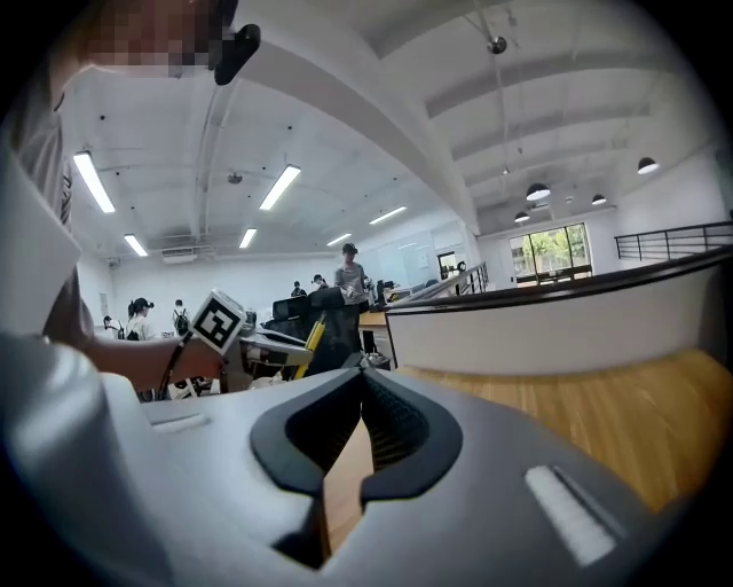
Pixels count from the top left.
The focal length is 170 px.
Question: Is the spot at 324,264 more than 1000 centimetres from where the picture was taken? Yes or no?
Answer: no

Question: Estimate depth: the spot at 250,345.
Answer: It's about 24 centimetres away.

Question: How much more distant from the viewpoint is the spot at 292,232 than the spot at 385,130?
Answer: It's 484 centimetres deeper.

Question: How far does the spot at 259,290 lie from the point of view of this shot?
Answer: It's about 506 centimetres away.

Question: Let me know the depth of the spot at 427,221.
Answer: 515 centimetres.

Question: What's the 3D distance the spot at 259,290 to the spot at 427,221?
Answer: They're about 582 centimetres apart.

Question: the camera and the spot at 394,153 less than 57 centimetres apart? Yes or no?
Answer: no

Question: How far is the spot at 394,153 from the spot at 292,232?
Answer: Somewhere around 547 centimetres.

